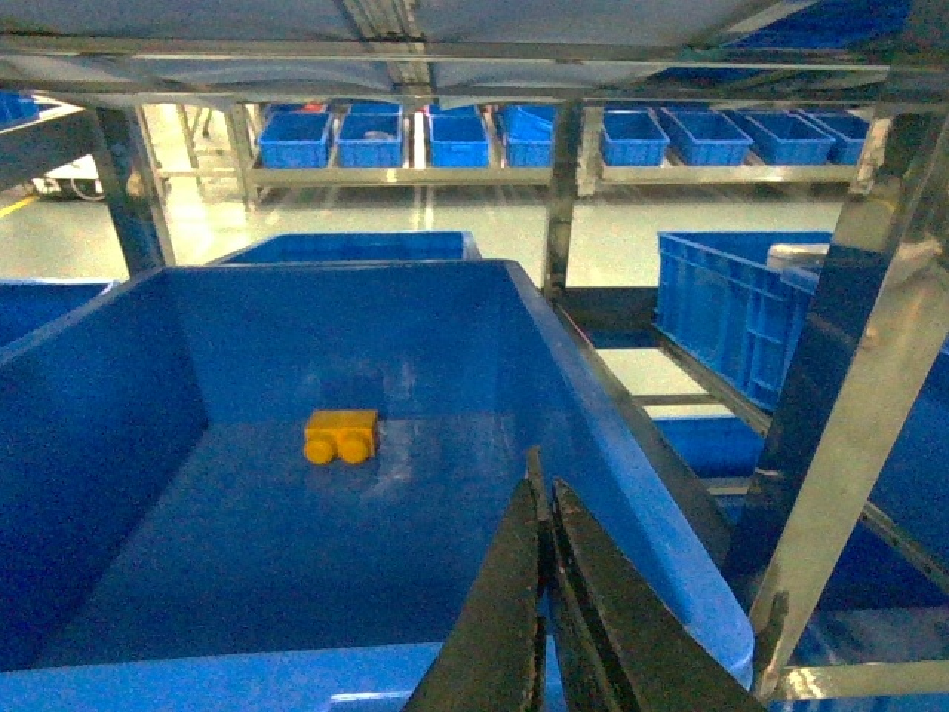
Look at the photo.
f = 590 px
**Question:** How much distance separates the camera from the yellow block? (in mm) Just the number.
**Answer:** 556

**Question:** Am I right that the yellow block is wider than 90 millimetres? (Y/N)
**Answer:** N

